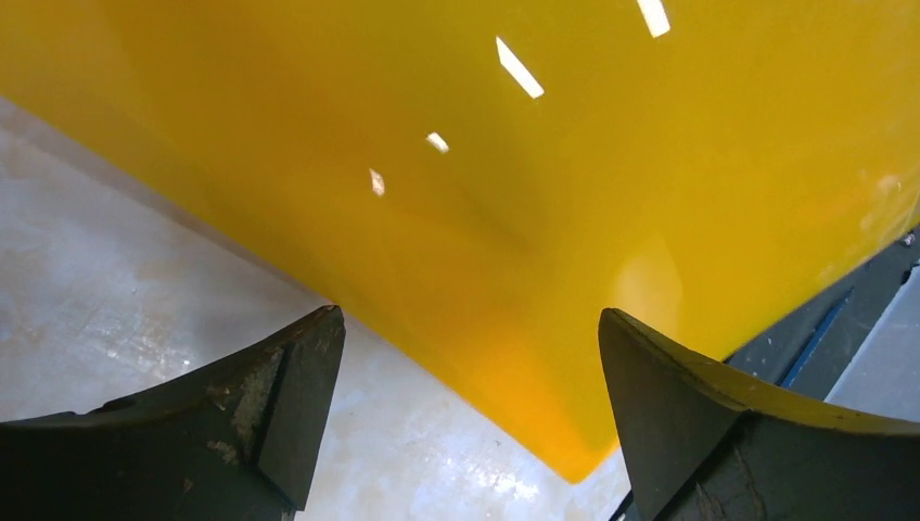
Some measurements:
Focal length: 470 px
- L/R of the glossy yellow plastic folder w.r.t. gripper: Right.
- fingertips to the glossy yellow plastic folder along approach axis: 0.05 metres.
